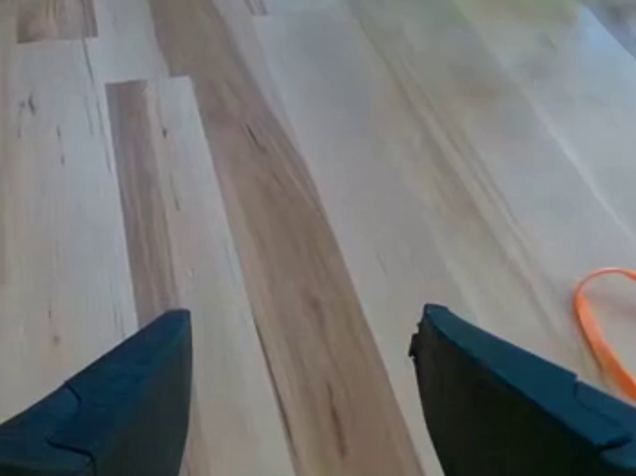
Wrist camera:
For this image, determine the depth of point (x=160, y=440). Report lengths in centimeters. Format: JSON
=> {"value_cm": 7.8}
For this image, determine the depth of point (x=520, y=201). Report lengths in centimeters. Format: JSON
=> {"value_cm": 28.8}
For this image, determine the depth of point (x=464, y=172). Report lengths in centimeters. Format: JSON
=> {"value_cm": 29.3}
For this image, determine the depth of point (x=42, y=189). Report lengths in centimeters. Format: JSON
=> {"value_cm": 24.8}
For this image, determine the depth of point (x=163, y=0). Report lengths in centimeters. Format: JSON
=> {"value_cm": 34.1}
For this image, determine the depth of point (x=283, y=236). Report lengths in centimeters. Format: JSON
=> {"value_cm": 25.4}
